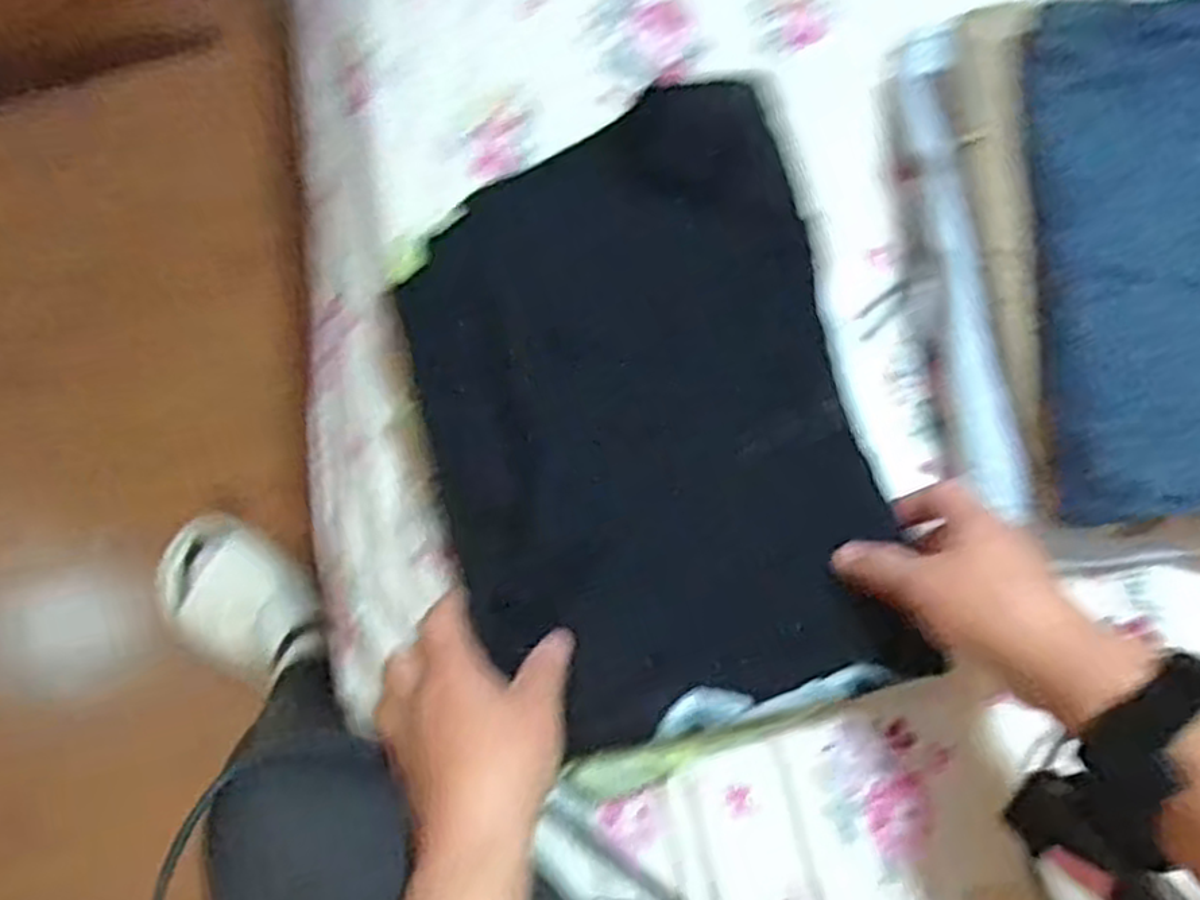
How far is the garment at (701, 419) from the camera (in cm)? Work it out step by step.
Edges: (593, 133), (766, 701)
True size ≈ 31.1 cm
Size in pixels = √((766 - 593)² + (701 - 133)²) = 594 px
Focal length ≈ 950 px
Depth = focal length × true size / size in pixels = 950 × 31.1 / 594 = 49.7 cm
